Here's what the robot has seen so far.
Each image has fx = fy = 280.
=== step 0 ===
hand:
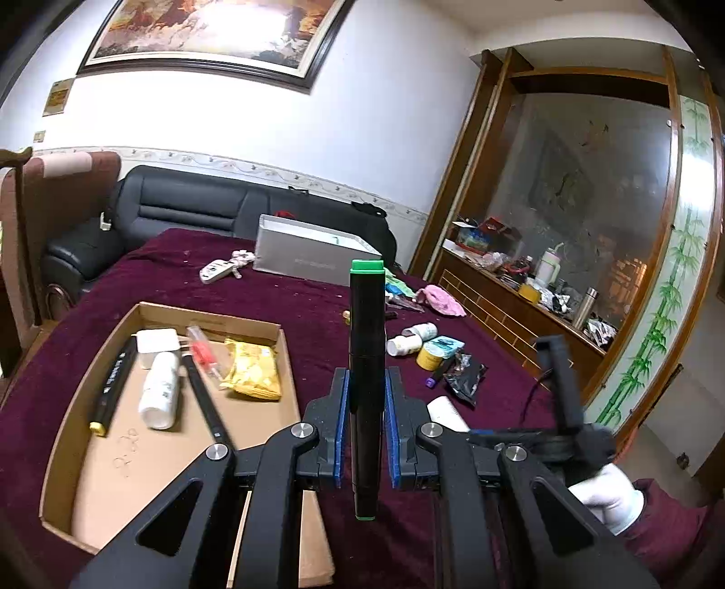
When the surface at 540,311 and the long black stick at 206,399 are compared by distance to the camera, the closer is the long black stick at 206,399.
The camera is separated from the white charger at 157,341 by 24.2 cm.
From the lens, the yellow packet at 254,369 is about 27.5 cm away.
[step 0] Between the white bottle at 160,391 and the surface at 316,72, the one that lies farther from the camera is the surface at 316,72.
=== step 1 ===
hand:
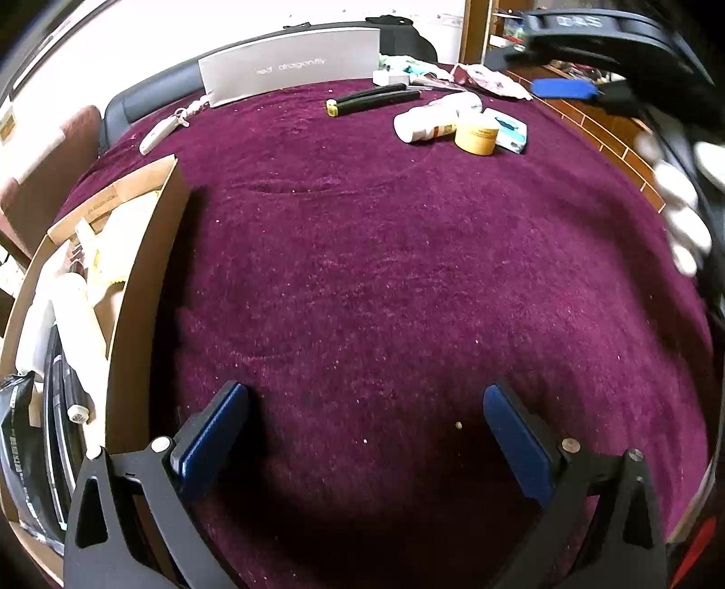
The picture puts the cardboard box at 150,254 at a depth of 12.3 cm.
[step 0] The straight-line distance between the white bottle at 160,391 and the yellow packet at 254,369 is 10.9 cm.
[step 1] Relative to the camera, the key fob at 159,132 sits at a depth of 26.4 cm.
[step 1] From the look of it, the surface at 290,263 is 14.9 cm from the camera.
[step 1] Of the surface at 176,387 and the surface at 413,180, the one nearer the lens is the surface at 176,387.
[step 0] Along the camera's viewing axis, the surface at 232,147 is 138.4 cm out.
